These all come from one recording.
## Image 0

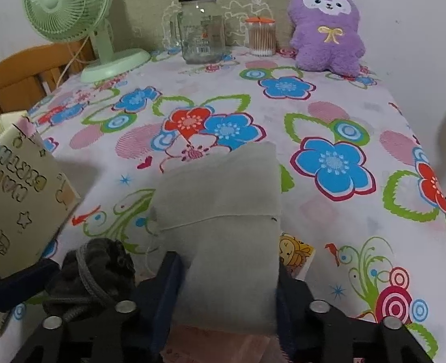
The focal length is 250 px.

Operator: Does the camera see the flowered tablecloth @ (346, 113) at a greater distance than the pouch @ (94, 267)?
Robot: Yes
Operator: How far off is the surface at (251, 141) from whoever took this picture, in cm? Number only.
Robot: 24.3
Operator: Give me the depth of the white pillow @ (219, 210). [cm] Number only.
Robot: 12.0
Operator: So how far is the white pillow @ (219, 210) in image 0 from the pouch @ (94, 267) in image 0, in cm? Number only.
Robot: 6.8
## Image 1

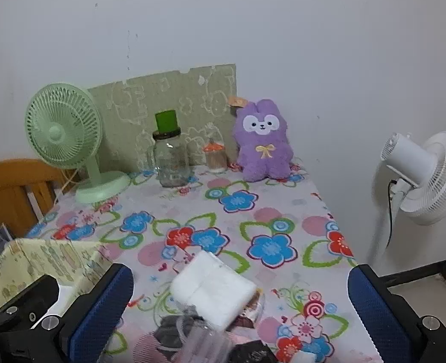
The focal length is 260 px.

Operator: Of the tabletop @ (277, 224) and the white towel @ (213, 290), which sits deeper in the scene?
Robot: tabletop
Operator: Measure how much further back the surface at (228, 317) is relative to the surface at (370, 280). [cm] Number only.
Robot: 16.8
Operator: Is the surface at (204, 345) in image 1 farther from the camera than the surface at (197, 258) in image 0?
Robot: Yes
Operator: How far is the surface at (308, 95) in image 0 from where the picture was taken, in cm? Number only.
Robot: 31.3
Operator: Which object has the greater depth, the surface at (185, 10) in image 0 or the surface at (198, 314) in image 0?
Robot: surface at (185, 10) in image 0
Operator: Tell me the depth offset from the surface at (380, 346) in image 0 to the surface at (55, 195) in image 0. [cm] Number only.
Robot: 11.8
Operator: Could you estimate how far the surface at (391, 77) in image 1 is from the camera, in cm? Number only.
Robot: 64.0
